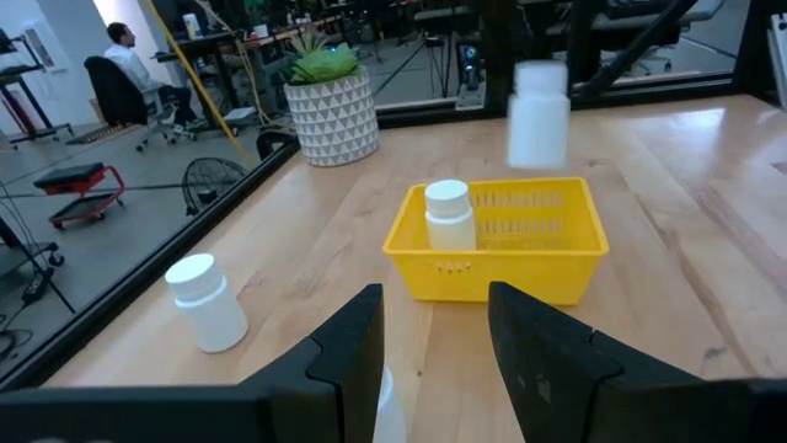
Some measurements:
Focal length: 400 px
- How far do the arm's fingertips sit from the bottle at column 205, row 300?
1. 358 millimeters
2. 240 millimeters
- 2
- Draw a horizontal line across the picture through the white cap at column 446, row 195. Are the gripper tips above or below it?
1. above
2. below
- 2
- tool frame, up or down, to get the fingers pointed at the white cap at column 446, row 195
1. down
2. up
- 1
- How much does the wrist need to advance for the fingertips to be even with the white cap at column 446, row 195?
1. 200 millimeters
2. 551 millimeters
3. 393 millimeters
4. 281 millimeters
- 1
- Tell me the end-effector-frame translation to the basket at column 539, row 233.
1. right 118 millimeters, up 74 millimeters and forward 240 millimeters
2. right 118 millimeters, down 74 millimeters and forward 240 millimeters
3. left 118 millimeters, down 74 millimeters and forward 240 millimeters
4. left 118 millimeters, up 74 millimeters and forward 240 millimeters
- 2
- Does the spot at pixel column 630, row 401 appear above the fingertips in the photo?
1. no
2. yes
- 1
